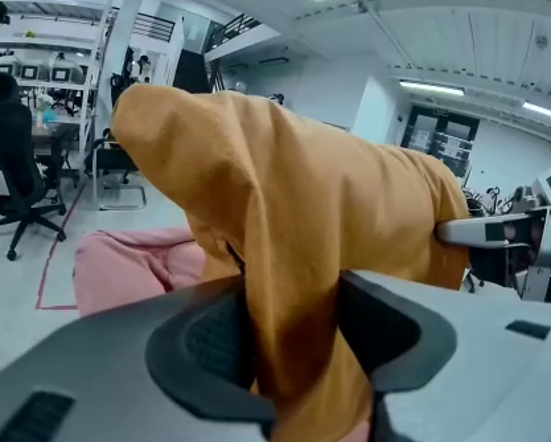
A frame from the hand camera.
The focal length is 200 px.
- estimated depth of the pink seat at (131, 258) (feet): 0.9
- range to point (435, 31) (feet): 4.2
- measured depth of point (260, 17) (feet): 6.6
- point (245, 41) or point (441, 262) in front: point (441, 262)
